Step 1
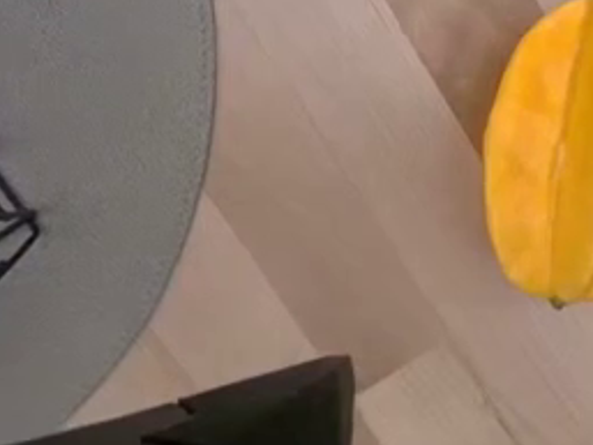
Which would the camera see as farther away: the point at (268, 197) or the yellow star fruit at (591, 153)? the point at (268, 197)
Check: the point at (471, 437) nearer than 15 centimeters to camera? nope
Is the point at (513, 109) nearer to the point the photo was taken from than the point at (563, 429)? yep
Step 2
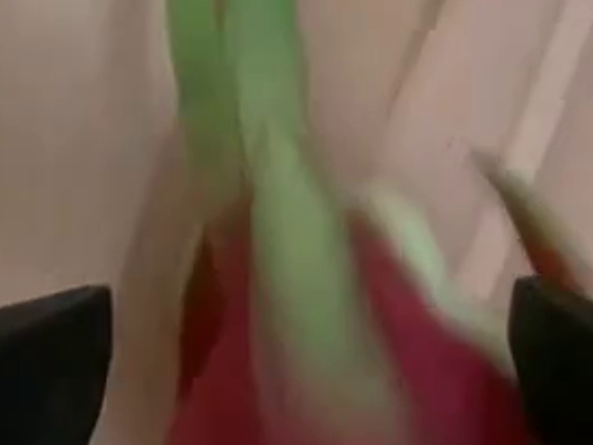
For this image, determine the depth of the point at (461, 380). 11.3 centimeters
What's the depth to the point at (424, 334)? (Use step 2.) 11.6 centimeters
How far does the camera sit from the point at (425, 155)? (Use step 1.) 27.9 centimeters
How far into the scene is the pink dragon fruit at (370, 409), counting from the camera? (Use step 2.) 11.2 centimeters
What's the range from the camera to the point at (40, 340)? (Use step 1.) 29.9 centimeters
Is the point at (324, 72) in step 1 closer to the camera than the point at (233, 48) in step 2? nope
